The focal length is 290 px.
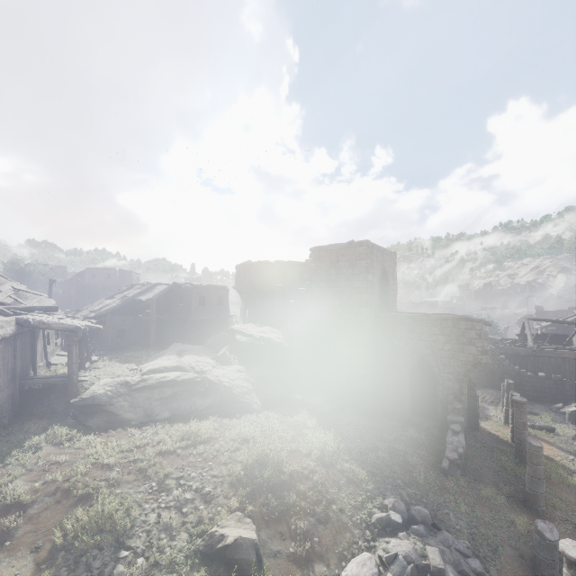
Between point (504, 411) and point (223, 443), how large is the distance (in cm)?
1968

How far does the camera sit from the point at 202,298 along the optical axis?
89.1 feet

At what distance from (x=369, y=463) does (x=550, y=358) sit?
1192 inches

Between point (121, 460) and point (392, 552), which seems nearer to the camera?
point (392, 552)

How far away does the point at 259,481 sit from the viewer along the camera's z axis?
9.76 meters

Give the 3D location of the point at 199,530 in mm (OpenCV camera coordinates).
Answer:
(-2440, 6675, 7926)

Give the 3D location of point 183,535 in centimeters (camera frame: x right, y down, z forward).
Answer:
(-282, 665, 775)

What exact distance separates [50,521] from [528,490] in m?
16.0

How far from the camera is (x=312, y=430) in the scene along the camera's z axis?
1377 cm

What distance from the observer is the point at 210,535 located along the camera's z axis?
24.6 feet

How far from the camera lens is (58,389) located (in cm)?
1393

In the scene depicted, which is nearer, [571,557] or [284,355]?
[571,557]

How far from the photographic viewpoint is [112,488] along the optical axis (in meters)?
8.41

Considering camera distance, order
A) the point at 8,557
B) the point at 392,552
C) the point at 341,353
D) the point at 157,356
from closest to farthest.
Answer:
the point at 8,557, the point at 392,552, the point at 341,353, the point at 157,356

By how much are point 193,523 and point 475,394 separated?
56.3 feet

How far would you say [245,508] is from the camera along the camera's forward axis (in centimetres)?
877

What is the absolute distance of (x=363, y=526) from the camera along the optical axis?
8.85m

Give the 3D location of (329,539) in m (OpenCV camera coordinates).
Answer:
(1.21, 7.25, 8.30)

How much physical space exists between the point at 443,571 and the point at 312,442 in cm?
605

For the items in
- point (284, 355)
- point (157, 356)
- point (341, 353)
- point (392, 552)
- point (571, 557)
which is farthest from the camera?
point (284, 355)

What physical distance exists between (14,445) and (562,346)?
46.9 metres

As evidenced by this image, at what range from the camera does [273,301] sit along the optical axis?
3281 cm

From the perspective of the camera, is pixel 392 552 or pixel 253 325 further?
pixel 253 325
